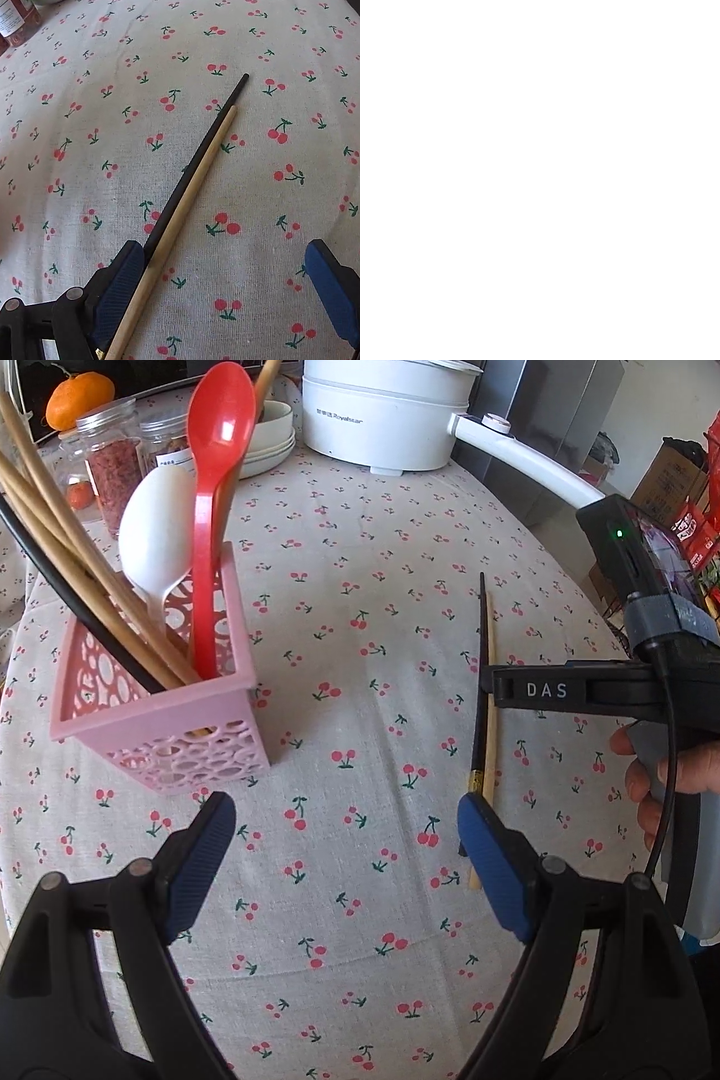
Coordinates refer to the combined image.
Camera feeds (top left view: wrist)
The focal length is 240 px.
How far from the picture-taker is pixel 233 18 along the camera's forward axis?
0.573 feet

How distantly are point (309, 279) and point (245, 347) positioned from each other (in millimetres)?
50

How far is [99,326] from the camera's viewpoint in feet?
0.227

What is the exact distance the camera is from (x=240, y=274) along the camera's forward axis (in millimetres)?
115

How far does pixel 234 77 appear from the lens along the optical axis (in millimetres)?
154

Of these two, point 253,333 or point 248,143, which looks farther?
point 248,143

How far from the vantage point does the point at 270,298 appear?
10.8 cm

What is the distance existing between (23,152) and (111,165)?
9.2 centimetres

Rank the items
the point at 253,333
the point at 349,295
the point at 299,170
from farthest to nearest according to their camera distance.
the point at 299,170 → the point at 253,333 → the point at 349,295

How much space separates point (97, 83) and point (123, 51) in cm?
3.7

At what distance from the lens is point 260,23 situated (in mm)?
168

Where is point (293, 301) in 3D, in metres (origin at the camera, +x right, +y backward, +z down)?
(0.056, -0.104, 0.063)

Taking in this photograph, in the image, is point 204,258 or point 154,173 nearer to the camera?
point 204,258

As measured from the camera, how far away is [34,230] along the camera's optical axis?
149 mm

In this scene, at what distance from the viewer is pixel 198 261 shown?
12.2 cm

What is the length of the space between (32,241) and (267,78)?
198mm

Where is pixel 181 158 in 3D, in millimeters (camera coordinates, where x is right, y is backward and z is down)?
(1, -143, -12)

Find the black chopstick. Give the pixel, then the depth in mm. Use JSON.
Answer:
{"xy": [200, 146], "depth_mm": 141}
